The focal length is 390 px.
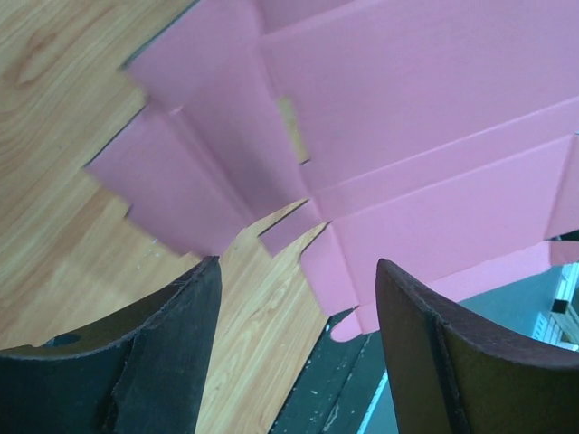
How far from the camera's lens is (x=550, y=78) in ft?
0.47

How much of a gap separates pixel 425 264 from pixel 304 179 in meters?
0.09

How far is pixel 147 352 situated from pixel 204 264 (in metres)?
0.06

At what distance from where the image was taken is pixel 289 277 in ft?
1.36

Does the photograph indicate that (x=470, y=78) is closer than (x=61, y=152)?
Yes

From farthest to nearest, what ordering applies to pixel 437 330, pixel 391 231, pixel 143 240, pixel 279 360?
pixel 279 360 > pixel 143 240 > pixel 391 231 > pixel 437 330

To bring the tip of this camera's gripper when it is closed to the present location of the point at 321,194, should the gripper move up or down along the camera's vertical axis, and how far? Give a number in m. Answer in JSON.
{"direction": "up", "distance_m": 0.029}

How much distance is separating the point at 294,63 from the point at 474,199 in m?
0.11

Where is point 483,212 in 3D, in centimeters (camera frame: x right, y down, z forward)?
(9.8, -0.2, 19.4)

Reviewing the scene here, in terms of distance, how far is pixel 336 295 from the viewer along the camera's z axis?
0.22 metres

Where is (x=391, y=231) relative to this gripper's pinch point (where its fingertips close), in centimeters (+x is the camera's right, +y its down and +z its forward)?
(4.8, -1.1, 4.5)

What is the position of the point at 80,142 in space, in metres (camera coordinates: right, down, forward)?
(-0.160, -0.057, 0.304)

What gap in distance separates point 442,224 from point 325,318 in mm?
274

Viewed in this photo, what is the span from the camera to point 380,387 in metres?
0.48

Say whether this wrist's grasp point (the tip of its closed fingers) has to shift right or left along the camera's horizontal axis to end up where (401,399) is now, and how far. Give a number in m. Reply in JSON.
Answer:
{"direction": "right", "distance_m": 0.029}

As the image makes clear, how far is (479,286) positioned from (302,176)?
13.7 cm

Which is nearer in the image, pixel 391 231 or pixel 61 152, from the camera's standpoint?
pixel 391 231

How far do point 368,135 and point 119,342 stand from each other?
0.12 meters

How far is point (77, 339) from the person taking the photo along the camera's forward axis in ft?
0.24

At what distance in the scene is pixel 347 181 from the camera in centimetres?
17.2

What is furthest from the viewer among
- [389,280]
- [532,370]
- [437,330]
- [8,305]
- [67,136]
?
[67,136]

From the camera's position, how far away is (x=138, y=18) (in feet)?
1.07

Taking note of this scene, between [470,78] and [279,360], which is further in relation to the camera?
[279,360]

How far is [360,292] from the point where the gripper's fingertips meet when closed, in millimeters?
82

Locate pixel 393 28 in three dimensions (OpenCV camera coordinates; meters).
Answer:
(0.034, -0.062, 0.127)

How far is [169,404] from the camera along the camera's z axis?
9.2cm

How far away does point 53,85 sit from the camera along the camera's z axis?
29.3 cm
